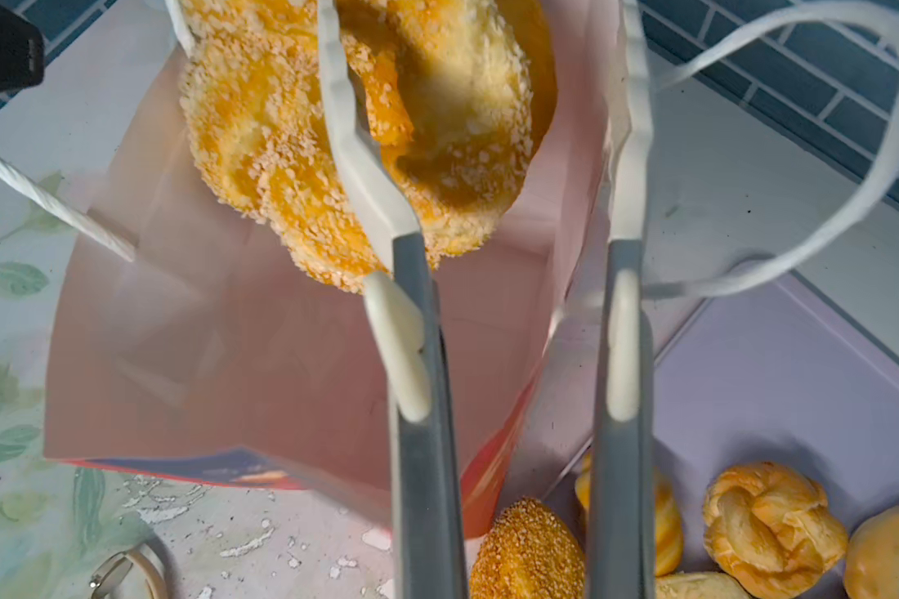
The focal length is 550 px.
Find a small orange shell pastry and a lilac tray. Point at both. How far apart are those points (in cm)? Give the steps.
Small orange shell pastry: pixel (773, 530), depth ≈ 37.4 cm
Lilac tray: pixel (778, 384), depth ≈ 43.9 cm
Offset across the image ≈ 9.4 cm
Depth offset = 43.9 − 37.4 = 6.5 cm
Straight-line distance = √(offset across the image² + depth offset²) = √(9.4² + 6.5²) = 11.4 cm
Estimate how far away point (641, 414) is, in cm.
8.1
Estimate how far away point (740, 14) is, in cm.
45.3
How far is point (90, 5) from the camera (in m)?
0.547
